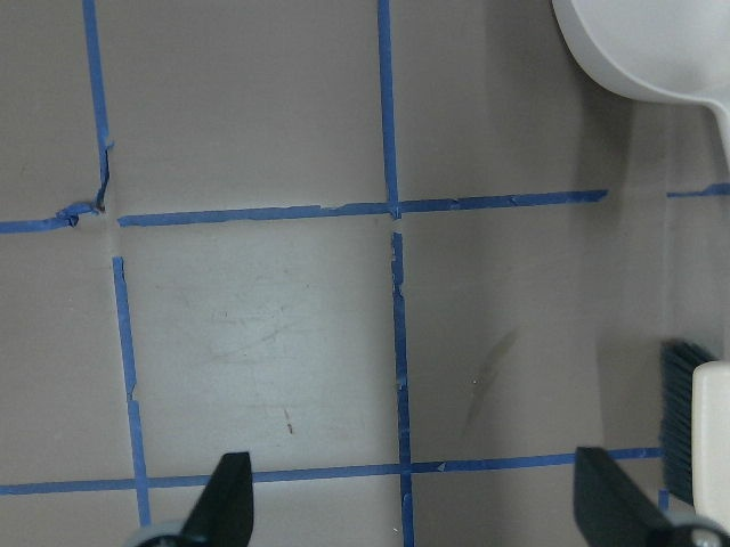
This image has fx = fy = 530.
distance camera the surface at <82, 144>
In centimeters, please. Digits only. 44.2
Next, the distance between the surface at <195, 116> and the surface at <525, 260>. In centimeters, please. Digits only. 30.7
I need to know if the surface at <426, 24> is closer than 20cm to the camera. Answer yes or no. No.
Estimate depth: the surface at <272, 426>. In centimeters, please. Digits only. 47.7
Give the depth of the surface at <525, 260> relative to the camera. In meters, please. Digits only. 0.463
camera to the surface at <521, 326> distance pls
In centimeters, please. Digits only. 47.0
